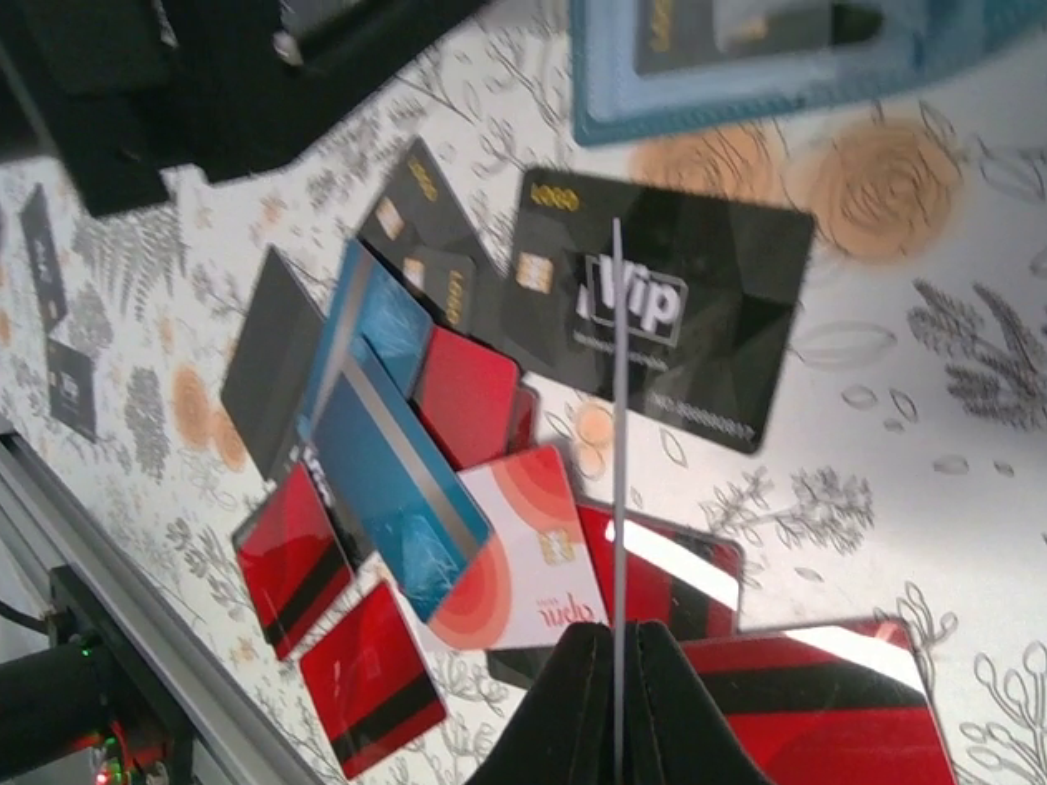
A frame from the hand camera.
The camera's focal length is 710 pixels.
If you crop this photo a little at a time from the top edge, which of the black VIP card at column 714, row 249 or the red card at column 372, row 689 gets cut off first?
the black VIP card
If this were one lens of a stereo pair, which would show the smaller disparity between left and right images: the red card at column 372, row 689 or the black VIP card at column 714, row 249?
the red card
Which way would a fan aimed from the black VIP card at column 714, row 249 at the red card at column 372, row 689 push the air, left or right as seen by the camera?
left
If a tape measure were stretched from the red card at column 372, row 689 to the black VIP card at column 714, row 249, which way would it unroll in the image, left or right?
right
